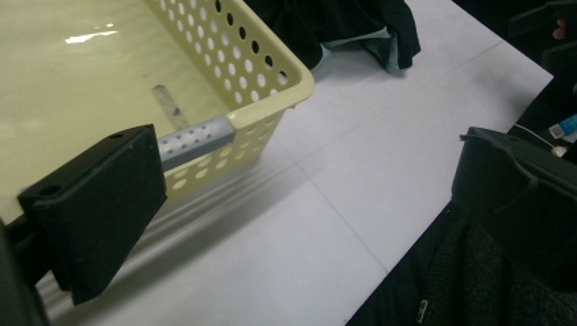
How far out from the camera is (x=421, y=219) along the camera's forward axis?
251 millimetres

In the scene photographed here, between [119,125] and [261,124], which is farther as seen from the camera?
[119,125]

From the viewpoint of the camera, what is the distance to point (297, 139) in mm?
254

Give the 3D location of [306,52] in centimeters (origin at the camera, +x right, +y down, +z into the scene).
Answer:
(1.7, -10.5, 28.0)

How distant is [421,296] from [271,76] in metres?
0.19

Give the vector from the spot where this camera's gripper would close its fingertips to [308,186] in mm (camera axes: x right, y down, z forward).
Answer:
(10, 23, 123)

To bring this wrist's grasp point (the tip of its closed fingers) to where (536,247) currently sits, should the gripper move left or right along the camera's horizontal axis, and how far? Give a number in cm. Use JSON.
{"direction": "right", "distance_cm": 5.1}

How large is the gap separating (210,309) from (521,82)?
561mm

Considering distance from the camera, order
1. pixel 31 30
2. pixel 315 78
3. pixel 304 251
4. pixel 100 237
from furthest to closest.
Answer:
1. pixel 315 78
2. pixel 31 30
3. pixel 304 251
4. pixel 100 237

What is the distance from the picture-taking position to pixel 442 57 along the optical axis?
0.43 metres

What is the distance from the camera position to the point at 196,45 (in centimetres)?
24.4

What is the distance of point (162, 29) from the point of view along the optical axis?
0.27m

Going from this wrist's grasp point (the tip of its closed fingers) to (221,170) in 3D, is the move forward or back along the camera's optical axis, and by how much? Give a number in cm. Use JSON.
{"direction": "forward", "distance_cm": 9.1}

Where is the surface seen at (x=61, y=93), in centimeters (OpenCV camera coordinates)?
(-15.9, -4.9, 20.6)

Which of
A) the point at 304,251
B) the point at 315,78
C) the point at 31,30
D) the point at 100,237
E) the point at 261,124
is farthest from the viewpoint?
the point at 315,78

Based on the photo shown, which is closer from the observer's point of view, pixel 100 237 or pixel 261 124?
pixel 100 237

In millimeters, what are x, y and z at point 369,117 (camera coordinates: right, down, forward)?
(82, -47, 301)

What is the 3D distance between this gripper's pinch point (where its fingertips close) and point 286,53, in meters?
0.09

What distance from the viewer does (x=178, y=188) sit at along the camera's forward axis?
0.18 metres

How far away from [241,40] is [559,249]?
19.6 cm

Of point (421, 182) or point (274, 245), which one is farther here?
point (421, 182)

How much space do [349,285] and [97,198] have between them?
17.6 centimetres

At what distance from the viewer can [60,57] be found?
0.723ft

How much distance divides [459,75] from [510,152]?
0.41 meters

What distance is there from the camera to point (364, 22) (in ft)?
0.95

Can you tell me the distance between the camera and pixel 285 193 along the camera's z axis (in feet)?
0.72

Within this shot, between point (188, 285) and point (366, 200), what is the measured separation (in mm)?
148
